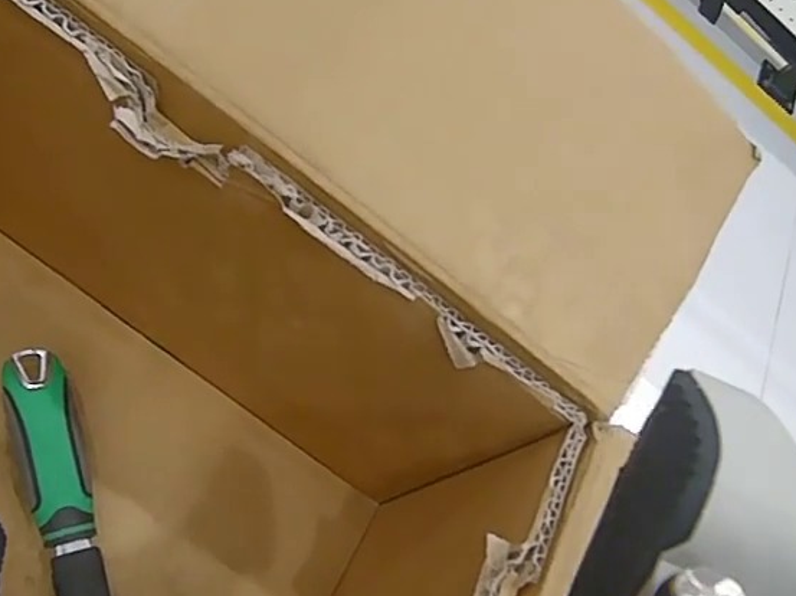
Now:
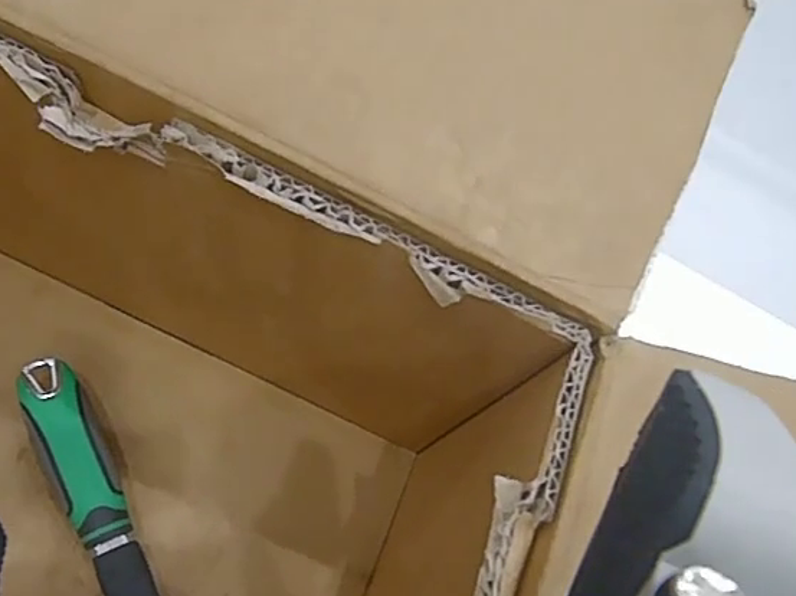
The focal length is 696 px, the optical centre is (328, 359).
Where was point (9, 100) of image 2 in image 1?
[83, 93]
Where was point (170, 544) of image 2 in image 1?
[129, 556]
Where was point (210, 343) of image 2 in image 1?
[199, 363]
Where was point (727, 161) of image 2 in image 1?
hidden
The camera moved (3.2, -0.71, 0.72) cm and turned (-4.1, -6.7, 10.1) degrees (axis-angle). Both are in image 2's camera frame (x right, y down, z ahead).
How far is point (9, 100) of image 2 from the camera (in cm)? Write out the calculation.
Same point in image 1: (83, 93)
Lens distortion: too large to triangulate
Depth by eye ≈ 21.9 cm
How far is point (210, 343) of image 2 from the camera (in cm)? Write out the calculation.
Same point in image 1: (199, 363)
Lens distortion: small
Corrected for the turn = (199, 363) rotated by (4.1, 6.7, -10.1) degrees = (280, 329)
Shift in x = 280 − 210 = 70 px
Pixels from centre = 280 − 328 = -48 px
Depth = (focal length × move right − pixels from centre × move ahead) / shift = (696 × 3.2 − (-48) × 0.72) / 70 = (2227.2 − (-34.56)) / 70 = 2261.76 / 70 = 32.3 cm
